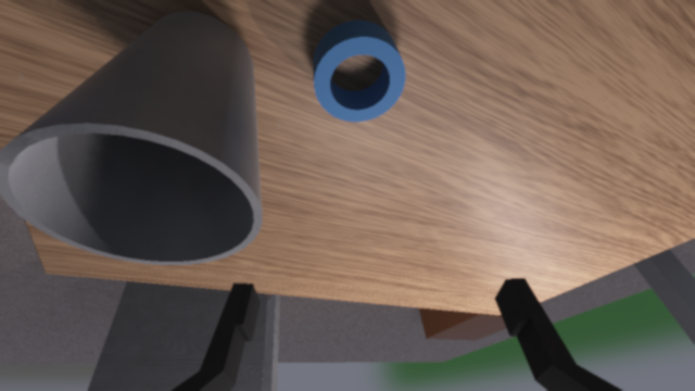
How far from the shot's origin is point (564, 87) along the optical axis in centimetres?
20.1

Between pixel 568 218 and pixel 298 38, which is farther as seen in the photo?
pixel 568 218

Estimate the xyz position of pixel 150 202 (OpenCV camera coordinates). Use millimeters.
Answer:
(-88, 3, 136)

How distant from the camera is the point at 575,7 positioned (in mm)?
162

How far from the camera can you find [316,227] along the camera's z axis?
297 mm

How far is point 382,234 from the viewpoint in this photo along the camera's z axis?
0.319 metres

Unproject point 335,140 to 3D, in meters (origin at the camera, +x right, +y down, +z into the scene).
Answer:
(-0.009, -0.038, 0.215)

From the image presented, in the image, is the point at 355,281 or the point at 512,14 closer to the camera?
the point at 512,14

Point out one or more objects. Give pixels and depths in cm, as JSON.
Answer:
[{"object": "cup", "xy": [141, 179], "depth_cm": 13.8}]

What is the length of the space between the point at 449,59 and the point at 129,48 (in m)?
0.155

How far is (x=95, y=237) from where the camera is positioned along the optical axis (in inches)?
4.57

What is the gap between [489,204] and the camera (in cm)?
29.8

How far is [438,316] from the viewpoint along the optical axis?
2.480 metres

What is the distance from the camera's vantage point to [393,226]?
310 millimetres

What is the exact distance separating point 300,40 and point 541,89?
0.514 ft

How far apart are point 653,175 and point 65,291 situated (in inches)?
110.88

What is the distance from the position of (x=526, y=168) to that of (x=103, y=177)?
286 mm
